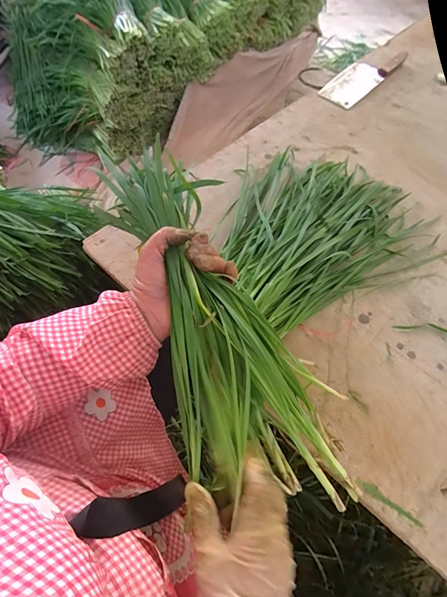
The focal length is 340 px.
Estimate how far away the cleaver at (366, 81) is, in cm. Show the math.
Endpoints: (338, 106), (406, 52)
Actual span ~ 21.4 cm
Span in pixels = sqrt((406 - 338)**2 + (106 - 52)**2) = 87 px
Distance from the camera = focal length * actual span / span in pixels = 340 * 21.4 / 87 = 83.6 cm
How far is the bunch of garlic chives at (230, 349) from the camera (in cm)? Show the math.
Endpoints: (102, 156), (343, 510)
Actual span ~ 44.7 cm
Span in pixels = sqrt((343 - 102)**2 + (510 - 156)**2) = 428 px
Distance from the camera = focal length * actual span / span in pixels = 340 * 44.7 / 428 = 35.5 cm
